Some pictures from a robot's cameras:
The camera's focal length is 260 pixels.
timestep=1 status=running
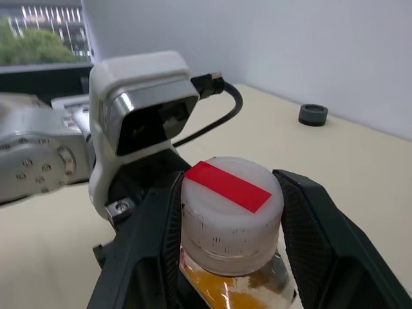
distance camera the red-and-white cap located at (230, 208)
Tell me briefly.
Close to 86 millimeters.
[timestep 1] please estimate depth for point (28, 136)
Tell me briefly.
Roughly 166 millimeters.
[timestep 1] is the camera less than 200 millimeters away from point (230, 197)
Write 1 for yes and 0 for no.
1
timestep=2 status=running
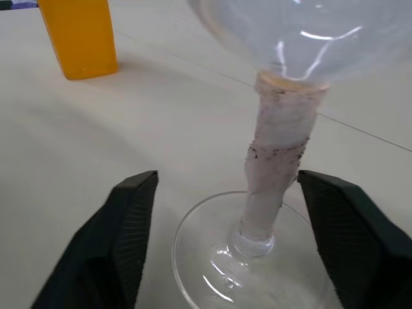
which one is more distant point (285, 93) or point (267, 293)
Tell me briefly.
That's point (267, 293).
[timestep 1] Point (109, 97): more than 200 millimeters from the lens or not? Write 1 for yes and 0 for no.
0
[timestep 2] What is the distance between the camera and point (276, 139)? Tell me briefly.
Approximately 76 millimeters.
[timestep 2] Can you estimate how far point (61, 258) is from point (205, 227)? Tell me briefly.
~80 millimeters
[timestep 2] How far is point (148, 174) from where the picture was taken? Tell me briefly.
That's 95 millimeters.
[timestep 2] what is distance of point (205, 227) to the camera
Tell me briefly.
Roughly 131 millimeters from the viewpoint.
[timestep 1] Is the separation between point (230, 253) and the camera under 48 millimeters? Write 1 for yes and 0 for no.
0
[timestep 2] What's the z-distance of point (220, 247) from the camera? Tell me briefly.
Point (220, 247) sits about 123 millimeters away.
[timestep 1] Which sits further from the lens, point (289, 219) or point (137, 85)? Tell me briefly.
Point (137, 85) is deeper.
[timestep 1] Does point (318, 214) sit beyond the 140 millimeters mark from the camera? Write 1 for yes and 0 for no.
0
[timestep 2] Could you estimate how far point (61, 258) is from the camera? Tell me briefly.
Roughly 61 millimeters.
